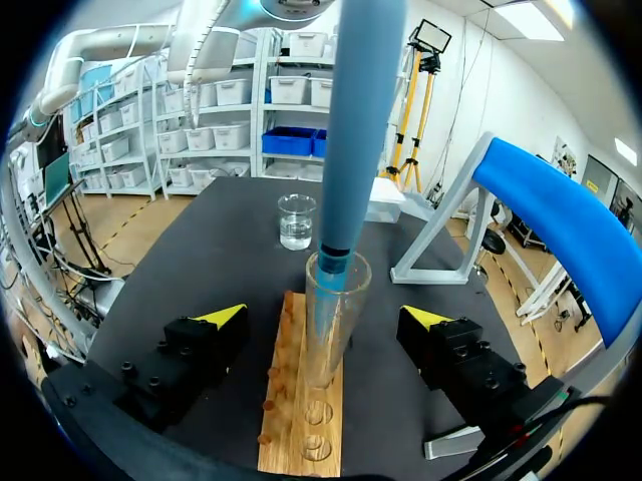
Prompt: For this image, determine the depth of pixel (463, 108). In metres, please. Reply in plain English.
Response: Maybe 1.75 metres.

Prompt: What's the 3D distance pixel (417, 83) to pixel (407, 72), in metres? Reply in plain English.
Response: Around 0.61 metres, point to point.

Prompt: How far away from the viewer does pixel (242, 282) sit, in metres? Reply in plain English.
Response: The depth is 0.31 metres.

Prompt: Please compute the straight-line distance between pixel (242, 282) and pixel (211, 176). In metres, please. Reply in plain English.
Response: Approximately 1.75 metres.

Prompt: Quick sanity check: pixel (256, 168) more than 0.7 metres out from the camera? Reply YES or NO.
Response: YES.

Prompt: Depth reading at pixel (211, 176), in metres? Reply in plain English.
Response: Roughly 1.68 metres from the viewpoint.

Prompt: Say the depth of pixel (258, 262). In metres, please. Reply in plain English.
Response: 0.35 metres.

Prompt: Of pixel (417, 83) and pixel (407, 72), which lies nearer to the camera? Reply in plain English.
Response: Pixel (407, 72), it seems.

